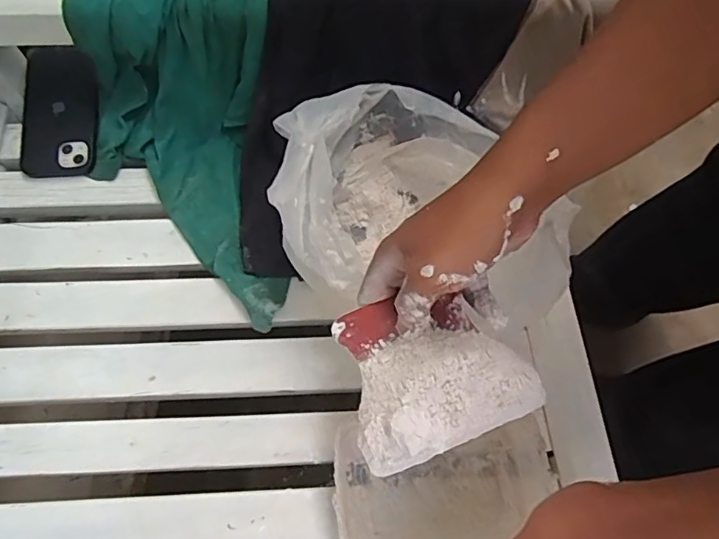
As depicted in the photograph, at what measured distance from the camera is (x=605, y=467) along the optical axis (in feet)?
1.529

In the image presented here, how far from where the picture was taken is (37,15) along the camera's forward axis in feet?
1.523

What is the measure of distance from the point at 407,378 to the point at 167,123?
0.390 meters

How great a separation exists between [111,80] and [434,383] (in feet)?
1.518

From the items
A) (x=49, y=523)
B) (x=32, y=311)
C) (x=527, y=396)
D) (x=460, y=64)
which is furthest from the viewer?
(x=460, y=64)

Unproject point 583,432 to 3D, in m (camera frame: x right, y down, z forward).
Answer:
(0.196, 0.144, 0.488)

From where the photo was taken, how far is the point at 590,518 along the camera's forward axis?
308 mm

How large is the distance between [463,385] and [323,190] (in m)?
0.191

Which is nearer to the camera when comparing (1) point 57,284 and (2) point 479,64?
(1) point 57,284

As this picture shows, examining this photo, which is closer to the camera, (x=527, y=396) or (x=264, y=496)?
(x=527, y=396)

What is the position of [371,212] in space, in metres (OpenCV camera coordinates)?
(0.012, -0.059, 0.549)

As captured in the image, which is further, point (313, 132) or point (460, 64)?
point (460, 64)

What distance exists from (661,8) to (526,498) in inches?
14.59

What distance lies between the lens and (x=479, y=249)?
1.023ft

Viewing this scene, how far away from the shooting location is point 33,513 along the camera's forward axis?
1.371ft

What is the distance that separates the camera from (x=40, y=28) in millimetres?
476

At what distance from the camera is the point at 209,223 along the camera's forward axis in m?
0.528

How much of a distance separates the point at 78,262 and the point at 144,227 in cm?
7.3

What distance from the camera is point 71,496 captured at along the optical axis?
0.428 m

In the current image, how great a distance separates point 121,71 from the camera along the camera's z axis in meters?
0.526

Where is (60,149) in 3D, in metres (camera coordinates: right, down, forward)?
(-0.316, -0.127, 0.534)

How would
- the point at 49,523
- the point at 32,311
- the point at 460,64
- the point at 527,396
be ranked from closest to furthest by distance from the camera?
1. the point at 527,396
2. the point at 49,523
3. the point at 32,311
4. the point at 460,64

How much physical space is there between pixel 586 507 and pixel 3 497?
0.443 m
